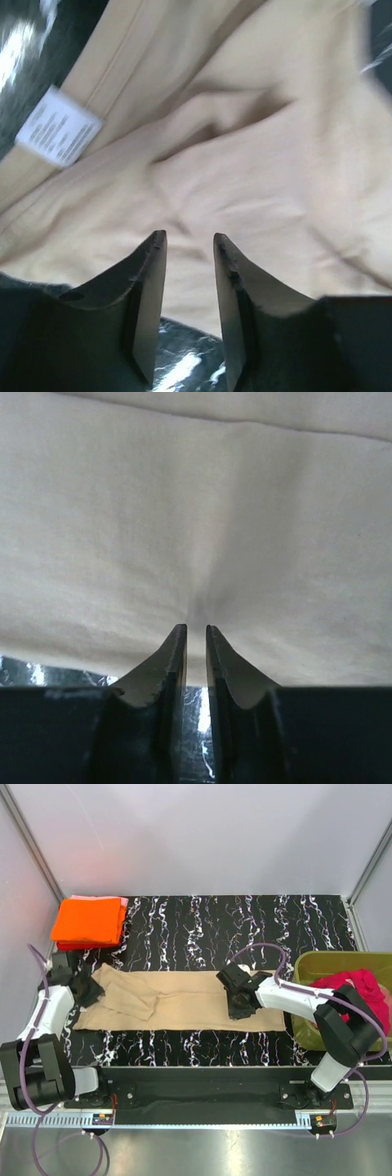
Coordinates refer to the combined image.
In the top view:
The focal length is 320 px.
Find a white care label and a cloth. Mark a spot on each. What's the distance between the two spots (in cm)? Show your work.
White care label: pixel (58, 126), depth ~ 15.6 cm
Cloth: pixel (274, 179), depth ~ 20.3 cm
Offset in the image plane ~ 12.0 cm
Depth offset = 20.3 - 15.6 = 4.7 cm
Total distance = sqrt(offset in the image plane**2 + depth offset**2) = sqrt(12.0**2 + 4.7**2) = 12.9 cm
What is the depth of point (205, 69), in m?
0.16
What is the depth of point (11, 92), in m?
0.15
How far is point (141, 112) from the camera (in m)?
0.16
